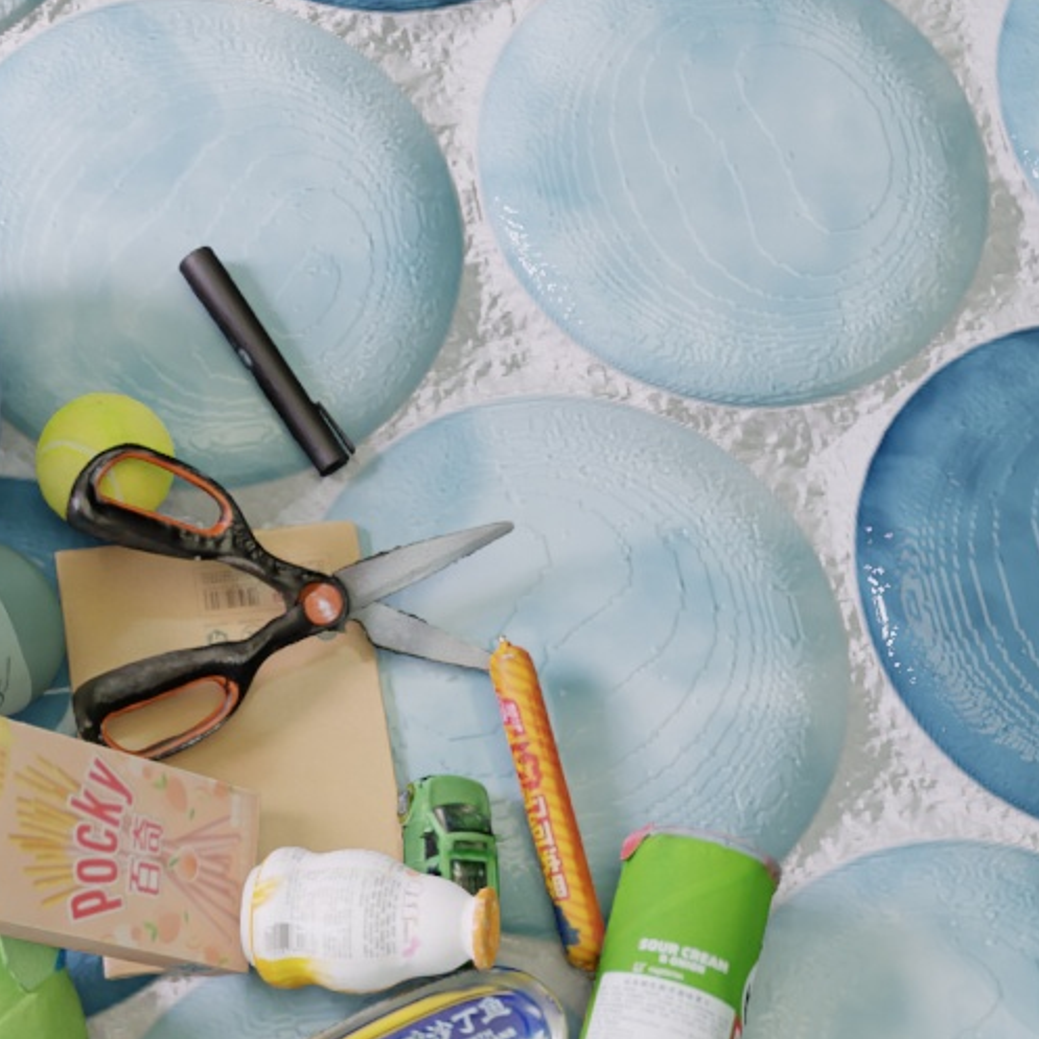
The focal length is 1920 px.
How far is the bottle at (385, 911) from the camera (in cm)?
83.5
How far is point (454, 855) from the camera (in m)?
0.858
